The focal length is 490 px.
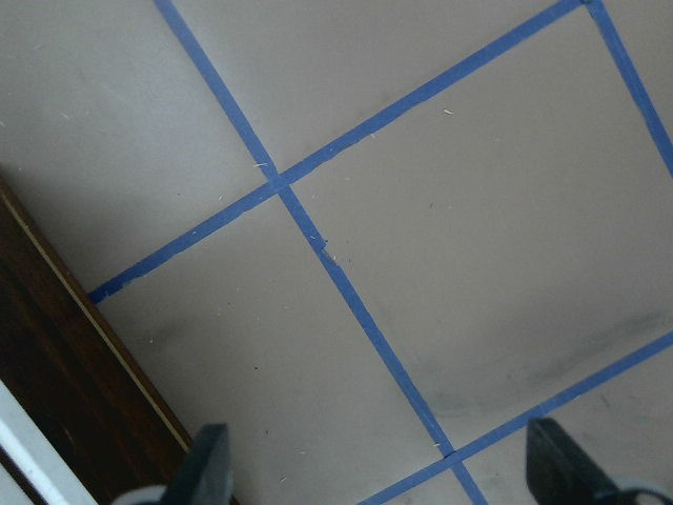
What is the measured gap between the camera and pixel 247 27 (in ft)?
1.052

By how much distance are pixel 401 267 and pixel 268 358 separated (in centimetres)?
11.8

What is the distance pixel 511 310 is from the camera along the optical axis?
0.352 metres

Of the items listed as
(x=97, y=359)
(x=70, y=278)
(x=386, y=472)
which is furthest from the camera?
(x=386, y=472)

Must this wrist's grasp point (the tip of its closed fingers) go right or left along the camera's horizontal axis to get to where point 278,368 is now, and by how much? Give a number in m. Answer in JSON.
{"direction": "left", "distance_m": 0.059}

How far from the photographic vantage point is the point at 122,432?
0.988 feet

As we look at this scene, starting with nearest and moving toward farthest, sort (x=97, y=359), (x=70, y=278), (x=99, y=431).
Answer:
(x=99, y=431), (x=97, y=359), (x=70, y=278)

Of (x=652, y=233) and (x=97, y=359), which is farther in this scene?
(x=652, y=233)

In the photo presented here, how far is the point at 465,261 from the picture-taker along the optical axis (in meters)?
0.346

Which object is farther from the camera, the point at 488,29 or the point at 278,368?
the point at 278,368

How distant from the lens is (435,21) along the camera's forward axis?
0.320 m

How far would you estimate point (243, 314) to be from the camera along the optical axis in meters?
0.353

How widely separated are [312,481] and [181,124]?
11.06 inches

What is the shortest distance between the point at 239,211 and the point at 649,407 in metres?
0.337

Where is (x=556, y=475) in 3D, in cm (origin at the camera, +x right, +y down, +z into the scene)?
(5.5, 5.8, 12.5)

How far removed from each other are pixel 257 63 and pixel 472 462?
0.330 meters

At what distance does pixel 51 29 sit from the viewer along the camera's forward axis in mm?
321

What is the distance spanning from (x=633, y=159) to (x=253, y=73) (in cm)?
26.6

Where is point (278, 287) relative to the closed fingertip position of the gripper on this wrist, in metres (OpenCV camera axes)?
(-0.057, -0.032, 0.190)

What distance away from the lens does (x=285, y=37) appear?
32.2cm

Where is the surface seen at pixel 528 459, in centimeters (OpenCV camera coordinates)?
(5.6, 6.3, 14.6)

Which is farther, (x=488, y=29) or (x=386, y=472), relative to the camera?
(x=386, y=472)

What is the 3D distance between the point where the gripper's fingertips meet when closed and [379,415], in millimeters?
216

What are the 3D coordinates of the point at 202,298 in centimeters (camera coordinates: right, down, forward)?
(-10.1, 3.5, 35.1)

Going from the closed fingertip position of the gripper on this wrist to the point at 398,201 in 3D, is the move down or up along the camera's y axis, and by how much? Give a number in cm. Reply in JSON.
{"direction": "up", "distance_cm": 9.3}

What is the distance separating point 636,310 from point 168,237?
13.42 inches

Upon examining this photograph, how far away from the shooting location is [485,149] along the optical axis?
334 mm
